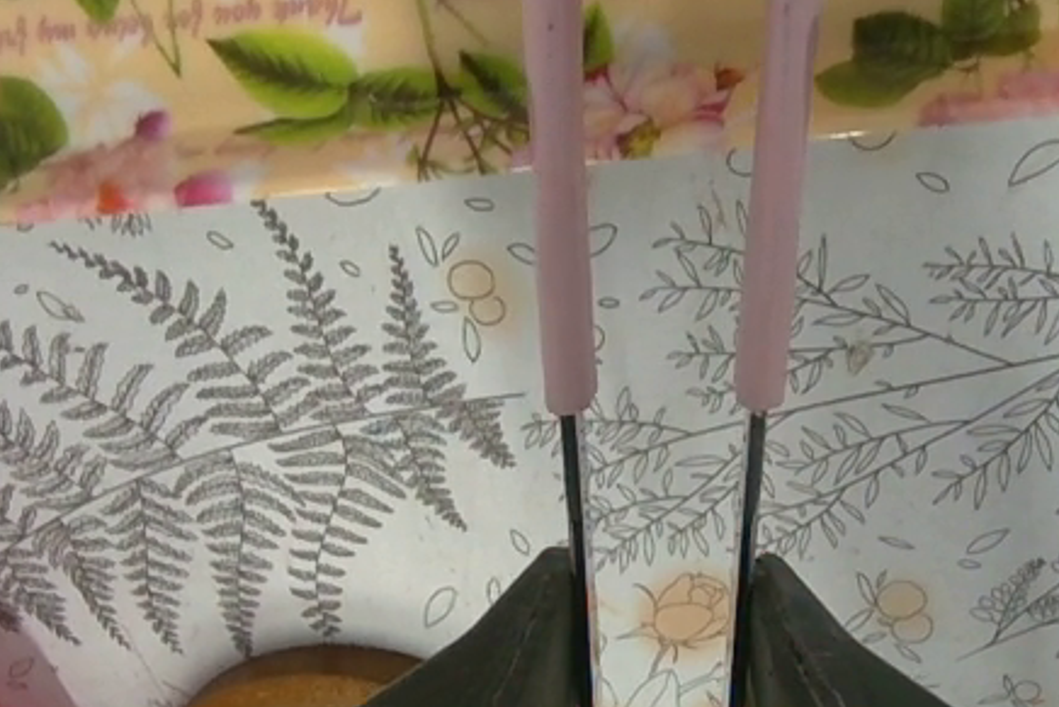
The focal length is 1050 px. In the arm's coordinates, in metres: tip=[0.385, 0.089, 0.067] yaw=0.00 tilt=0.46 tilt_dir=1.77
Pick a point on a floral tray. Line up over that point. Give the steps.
Floral tray: pixel (69, 32)
Going straight down, the gripper lands at: (696, 407)
Offset right in the image ≈ -0.109 m
Offset up in the image ≈ 0.069 m
Image right, in the arm's axes = (cos(yaw), sin(yaw)) = (cos(0.00), sin(0.00)) = (1.000, 0.000)
Image up, in the arm's axes = (-sin(yaw), cos(yaw)) = (0.000, 1.000)
Move = offset right × image right + offset up × image up = -0.109 × (1.000, 0.000) + 0.069 × (0.000, 1.000) = (-0.109, 0.069) m
Target = tip + move = (0.385, 0.089) + (-0.109, 0.069) = (0.276, 0.158) m
Distance to move = √((-0.109)² + 0.069²) = 0.129 m
Already lined up (within 0.02 m)? 0.129 ≥ 0.02, so no
